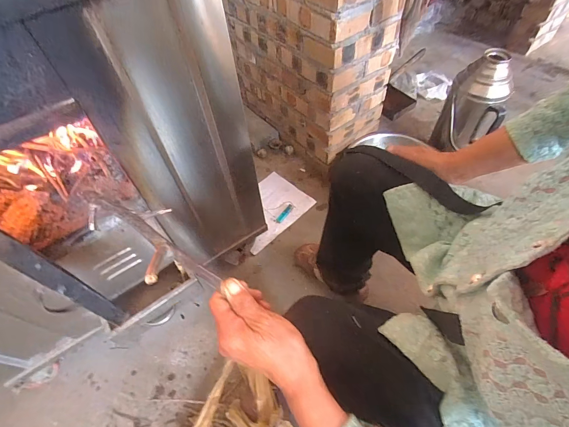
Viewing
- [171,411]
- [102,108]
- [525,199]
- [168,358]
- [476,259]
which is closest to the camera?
[525,199]

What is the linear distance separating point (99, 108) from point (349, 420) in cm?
46.5

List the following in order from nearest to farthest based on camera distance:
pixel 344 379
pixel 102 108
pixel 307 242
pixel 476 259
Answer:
pixel 476 259
pixel 344 379
pixel 102 108
pixel 307 242

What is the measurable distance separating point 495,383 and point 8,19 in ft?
1.81

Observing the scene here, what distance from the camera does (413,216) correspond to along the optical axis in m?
0.48

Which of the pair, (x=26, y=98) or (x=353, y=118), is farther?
(x=353, y=118)

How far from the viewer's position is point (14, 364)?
2.018ft

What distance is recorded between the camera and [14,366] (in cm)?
61.7

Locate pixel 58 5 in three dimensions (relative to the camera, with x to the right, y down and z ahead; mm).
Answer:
(-224, -207, 304)

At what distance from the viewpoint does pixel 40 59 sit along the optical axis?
0.33 metres

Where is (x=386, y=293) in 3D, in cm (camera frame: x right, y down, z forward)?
(29.0, 22.8, 87.3)

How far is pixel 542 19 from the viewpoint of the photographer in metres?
1.29

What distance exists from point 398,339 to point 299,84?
0.76 m

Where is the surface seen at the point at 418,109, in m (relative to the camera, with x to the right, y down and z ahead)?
(0.533, -0.414, 1.223)

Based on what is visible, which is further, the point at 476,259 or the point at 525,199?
the point at 476,259

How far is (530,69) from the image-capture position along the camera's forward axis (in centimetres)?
131.0

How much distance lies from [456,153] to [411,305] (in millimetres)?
469

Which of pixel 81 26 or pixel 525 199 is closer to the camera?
pixel 525 199

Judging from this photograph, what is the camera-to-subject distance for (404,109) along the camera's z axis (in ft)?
3.68

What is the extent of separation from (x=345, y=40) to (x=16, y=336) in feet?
2.99

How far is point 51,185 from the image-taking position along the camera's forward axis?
56.9cm

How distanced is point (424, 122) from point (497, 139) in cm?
83.5

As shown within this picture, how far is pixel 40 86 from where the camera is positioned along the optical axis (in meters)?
0.35
